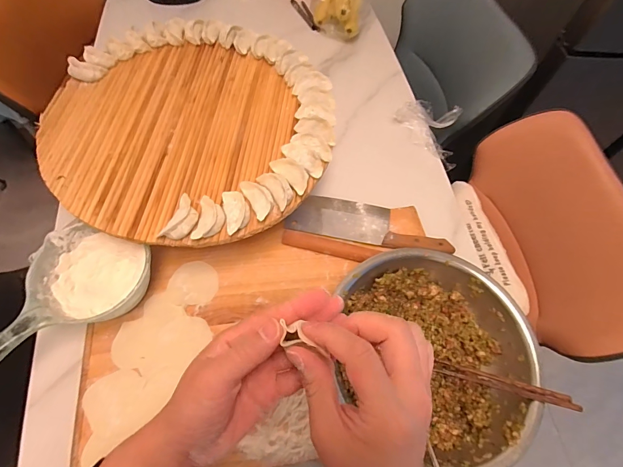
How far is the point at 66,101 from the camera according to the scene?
54.8 centimetres

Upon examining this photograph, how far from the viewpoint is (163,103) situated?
564mm

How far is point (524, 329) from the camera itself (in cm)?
47.5

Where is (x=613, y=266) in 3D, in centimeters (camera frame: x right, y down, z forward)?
(50.5, 5.6, 57.4)

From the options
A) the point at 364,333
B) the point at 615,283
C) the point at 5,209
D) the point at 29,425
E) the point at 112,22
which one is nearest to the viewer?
the point at 364,333

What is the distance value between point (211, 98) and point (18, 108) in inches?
21.33

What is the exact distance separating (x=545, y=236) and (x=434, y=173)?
0.249 meters

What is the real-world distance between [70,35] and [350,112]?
0.743 metres

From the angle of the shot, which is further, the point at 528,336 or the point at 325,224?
the point at 325,224

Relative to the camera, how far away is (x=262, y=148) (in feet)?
1.763

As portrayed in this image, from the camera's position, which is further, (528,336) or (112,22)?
(112,22)

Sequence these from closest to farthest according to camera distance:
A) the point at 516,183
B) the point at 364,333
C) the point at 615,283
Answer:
the point at 364,333
the point at 615,283
the point at 516,183

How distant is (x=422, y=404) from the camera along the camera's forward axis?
0.194 metres

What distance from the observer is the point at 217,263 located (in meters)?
0.572

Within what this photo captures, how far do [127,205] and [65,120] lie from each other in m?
0.204

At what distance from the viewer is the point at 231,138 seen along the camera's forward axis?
541mm

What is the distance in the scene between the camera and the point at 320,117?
1.797 ft

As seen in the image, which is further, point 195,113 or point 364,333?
point 195,113

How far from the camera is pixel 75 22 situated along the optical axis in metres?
0.850

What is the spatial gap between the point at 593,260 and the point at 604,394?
92.0cm

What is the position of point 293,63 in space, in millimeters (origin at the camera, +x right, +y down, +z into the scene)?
(-33, -302, 602)

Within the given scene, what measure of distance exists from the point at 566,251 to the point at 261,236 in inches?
22.62

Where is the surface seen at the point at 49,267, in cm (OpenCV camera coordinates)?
(-38.5, 5.0, 48.5)
